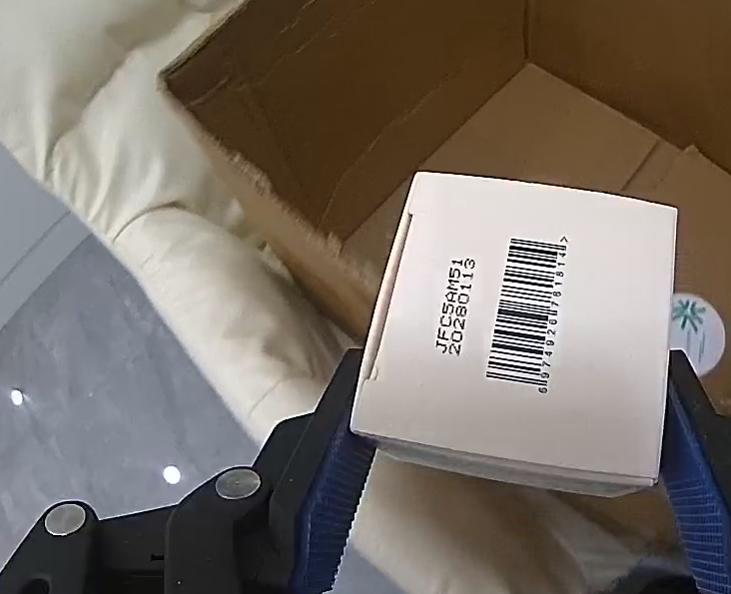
What's the distance from my viewpoint to the point at [346, 97]?
a) 56 cm
b) 139 cm
c) 35 cm
d) 88 cm
=> c)
Find the distance between the point at [257, 250] and the point at [282, 553].
a) 54 cm
b) 33 cm
c) 20 cm
=> b)
Going by depth from the camera, is the point at [133, 113] the nearer one relative to the point at [423, 147]?
a) Yes
b) No
=> a)
Give me the range from the camera to the point at [99, 138].
a) 36 cm
b) 74 cm
c) 51 cm
=> a)
What's the 3D distance the point at [643, 439] to the point at [133, 113]?
a) 21 cm
b) 36 cm
c) 12 cm
=> b)
distance from the point at [423, 147] to the point at [346, 97]?
a) 5 cm
b) 11 cm
c) 22 cm
=> b)
How far is the point at [257, 250] from me, looking through this camera?
a) 82 cm
b) 39 cm
=> b)
How far into the scene is the point at [643, 439], counting from the camera?
a) 3 cm
b) 9 cm
c) 5 cm
d) 14 cm
=> b)
